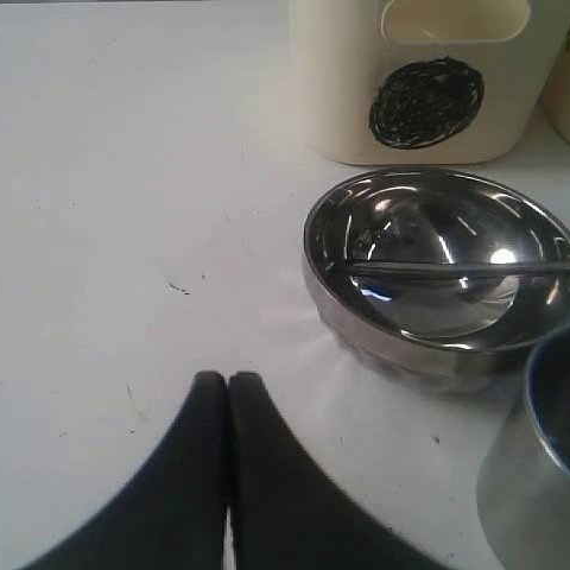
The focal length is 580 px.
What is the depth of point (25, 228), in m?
0.361
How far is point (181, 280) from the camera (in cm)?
32.3
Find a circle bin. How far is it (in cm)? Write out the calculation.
Location: (422, 83)
Edges: (298, 82), (544, 82)
Size in the image = 544 - 298 = 246 px
Real size ≈ 14.6 cm
Distance from the camera = focal length * real size / size in the image = 580 * 14.6 / 246 = 34.4 cm
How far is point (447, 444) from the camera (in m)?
0.246
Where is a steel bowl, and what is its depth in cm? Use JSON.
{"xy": [435, 311], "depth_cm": 26.5}
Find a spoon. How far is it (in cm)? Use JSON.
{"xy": [469, 270], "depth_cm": 25.7}
